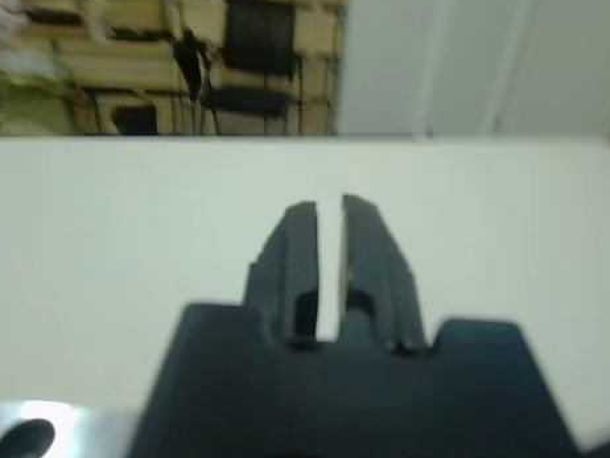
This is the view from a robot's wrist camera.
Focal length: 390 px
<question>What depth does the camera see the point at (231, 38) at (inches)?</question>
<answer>94.4 inches</answer>
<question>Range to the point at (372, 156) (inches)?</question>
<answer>25.3 inches</answer>
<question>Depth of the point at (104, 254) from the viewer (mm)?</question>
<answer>344 millimeters</answer>
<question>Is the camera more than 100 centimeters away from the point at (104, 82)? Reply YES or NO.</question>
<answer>YES</answer>
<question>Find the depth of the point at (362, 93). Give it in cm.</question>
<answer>265.4 centimeters</answer>
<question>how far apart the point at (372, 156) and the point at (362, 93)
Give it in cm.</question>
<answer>218.5 centimeters</answer>
